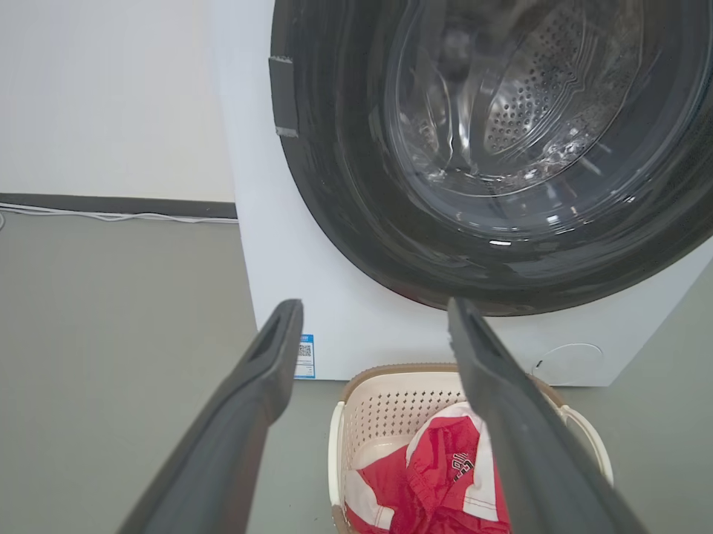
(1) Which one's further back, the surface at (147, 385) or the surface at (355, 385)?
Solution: I'd go with the surface at (147, 385).
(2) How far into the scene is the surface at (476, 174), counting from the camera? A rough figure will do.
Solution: The surface at (476, 174) sits about 42 cm away.
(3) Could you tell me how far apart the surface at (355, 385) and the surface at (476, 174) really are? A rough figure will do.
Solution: Estimated: 30 cm.
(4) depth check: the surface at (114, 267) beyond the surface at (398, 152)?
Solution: Yes
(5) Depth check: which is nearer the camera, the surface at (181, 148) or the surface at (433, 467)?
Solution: The surface at (433, 467) is nearer.
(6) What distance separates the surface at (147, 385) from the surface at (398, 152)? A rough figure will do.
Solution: They're about 57 cm apart.
